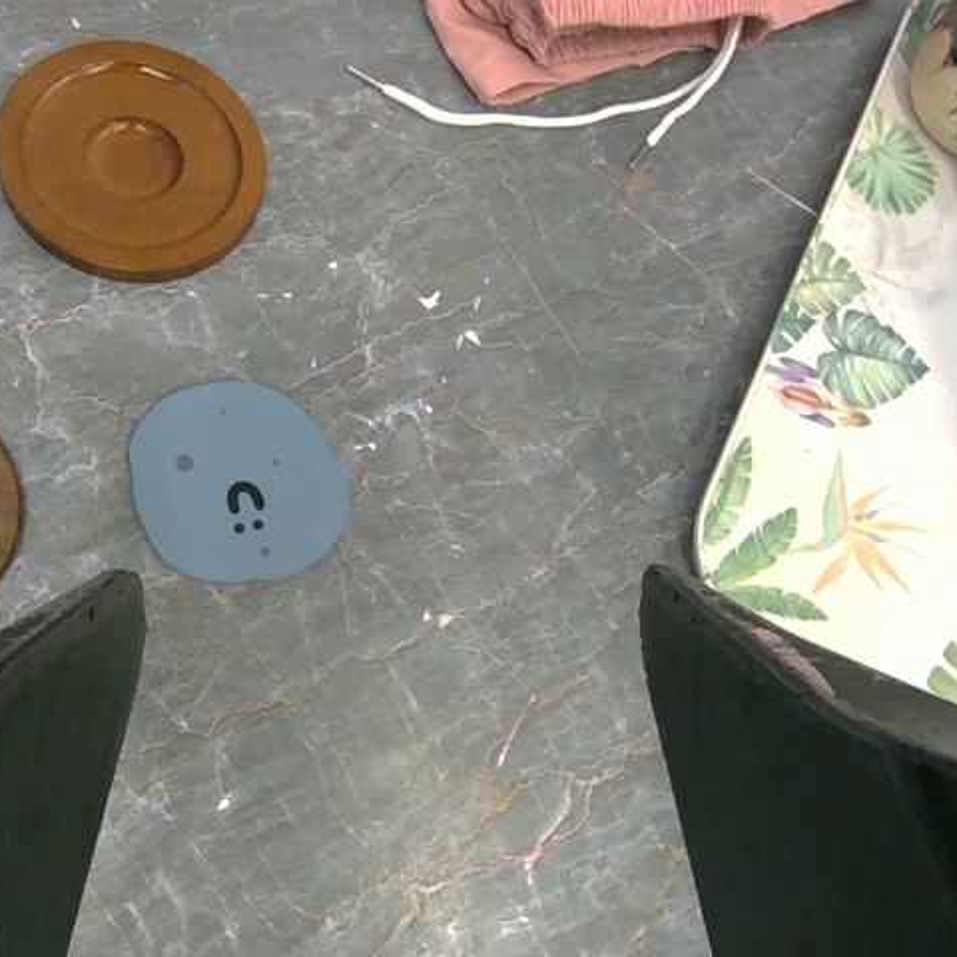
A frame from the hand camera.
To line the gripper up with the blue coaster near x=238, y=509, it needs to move 6.0 centimetres left.
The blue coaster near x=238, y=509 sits 34.0 centimetres from the camera.
